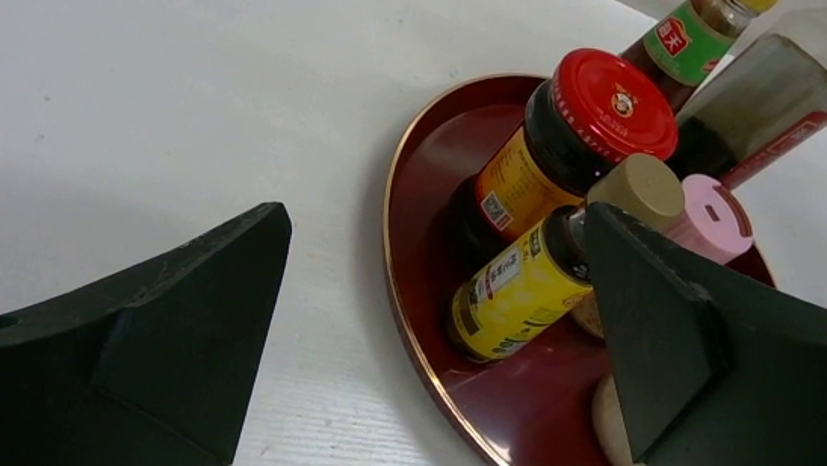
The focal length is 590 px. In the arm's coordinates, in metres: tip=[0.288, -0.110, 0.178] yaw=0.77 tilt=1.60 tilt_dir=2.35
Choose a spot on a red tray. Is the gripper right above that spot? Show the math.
Red tray: at (519, 407)
Where the gripper would land: (276, 408)
Offset right in the picture ~ 0.123 m
Offset up in the picture ~ 0.016 m
Picture right, in the arm's axes = (cos(yaw), sin(yaw)) = (cos(0.77), sin(0.77)) = (0.718, 0.696)
Picture up, in the arm's axes = (-sin(yaw), cos(yaw)) = (-0.696, 0.718)
Move = offset right * picture right + offset up * picture up = 0.123 * (0.718, 0.696) + 0.016 * (-0.696, 0.718) = (0.077, 0.097) m
New position = tip + move = (0.288, -0.110) + (0.077, 0.097) = (0.365, -0.013) m
Length of the move = sqrt(0.077**2 + 0.097**2) = 0.124 m
Lined up (within 0.02 m)? 0.124 >= 0.02, so no
